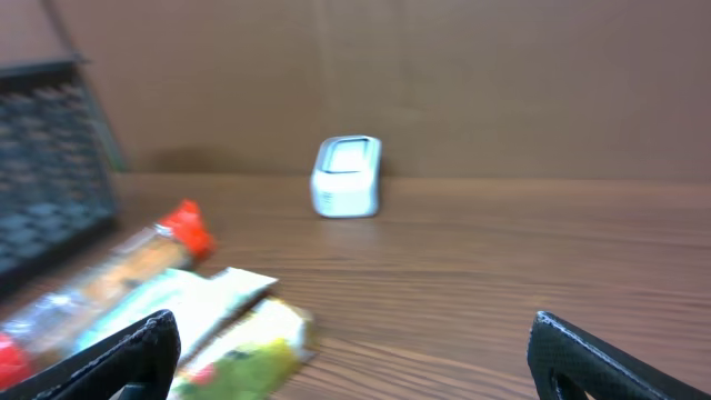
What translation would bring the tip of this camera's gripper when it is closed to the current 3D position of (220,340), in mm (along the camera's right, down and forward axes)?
(-108, 82, 199)

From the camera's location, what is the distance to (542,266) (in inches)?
15.37

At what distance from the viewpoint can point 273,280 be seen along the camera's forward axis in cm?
40.1

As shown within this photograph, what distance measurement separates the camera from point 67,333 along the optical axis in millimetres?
354

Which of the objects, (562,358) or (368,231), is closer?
(562,358)

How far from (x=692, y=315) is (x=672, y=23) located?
0.357m

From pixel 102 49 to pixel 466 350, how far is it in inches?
38.36

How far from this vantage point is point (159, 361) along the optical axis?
0.281 ft

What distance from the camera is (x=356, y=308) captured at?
0.372m

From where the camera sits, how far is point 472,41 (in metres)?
0.531

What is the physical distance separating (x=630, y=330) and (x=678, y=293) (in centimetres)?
7.5

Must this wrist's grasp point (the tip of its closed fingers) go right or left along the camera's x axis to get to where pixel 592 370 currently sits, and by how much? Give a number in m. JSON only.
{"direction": "right", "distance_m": 0.047}

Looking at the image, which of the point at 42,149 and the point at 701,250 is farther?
the point at 42,149

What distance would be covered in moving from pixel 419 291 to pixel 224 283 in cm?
20.7

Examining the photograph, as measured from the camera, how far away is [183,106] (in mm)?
808

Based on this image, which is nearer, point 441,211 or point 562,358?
point 562,358

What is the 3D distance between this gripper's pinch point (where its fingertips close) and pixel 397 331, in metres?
0.262

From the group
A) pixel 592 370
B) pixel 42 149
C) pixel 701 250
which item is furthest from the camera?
pixel 42 149

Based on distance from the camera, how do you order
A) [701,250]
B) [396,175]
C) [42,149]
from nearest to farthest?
[701,250] → [42,149] → [396,175]

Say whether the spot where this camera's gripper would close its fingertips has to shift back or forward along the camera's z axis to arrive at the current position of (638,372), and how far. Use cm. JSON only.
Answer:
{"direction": "back", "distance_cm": 3.3}

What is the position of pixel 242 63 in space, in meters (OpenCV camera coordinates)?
(-0.213, -0.262, 0.700)

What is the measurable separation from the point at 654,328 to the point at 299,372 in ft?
0.995

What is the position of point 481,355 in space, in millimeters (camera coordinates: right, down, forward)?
(108, 131, 300)

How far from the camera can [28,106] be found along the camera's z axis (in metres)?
0.465

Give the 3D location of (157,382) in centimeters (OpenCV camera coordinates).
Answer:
(-4.6, 4.4, 8.5)

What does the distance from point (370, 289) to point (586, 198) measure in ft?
1.126

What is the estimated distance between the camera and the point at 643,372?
0.062 metres
